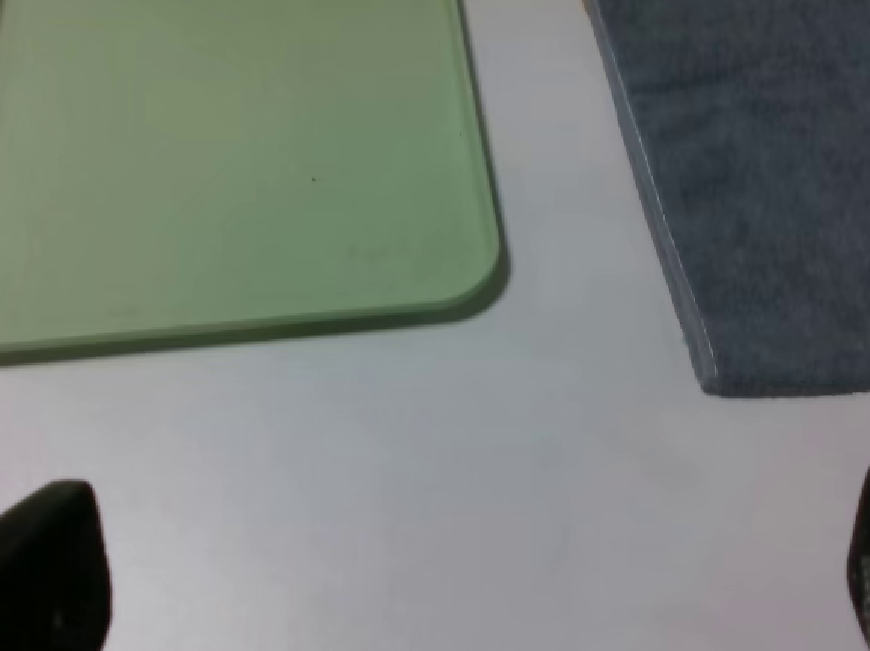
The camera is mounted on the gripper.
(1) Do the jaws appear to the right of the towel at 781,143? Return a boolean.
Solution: False
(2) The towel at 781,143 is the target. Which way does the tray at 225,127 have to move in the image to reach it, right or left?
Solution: Right
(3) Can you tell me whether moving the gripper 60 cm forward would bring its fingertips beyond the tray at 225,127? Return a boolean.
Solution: True
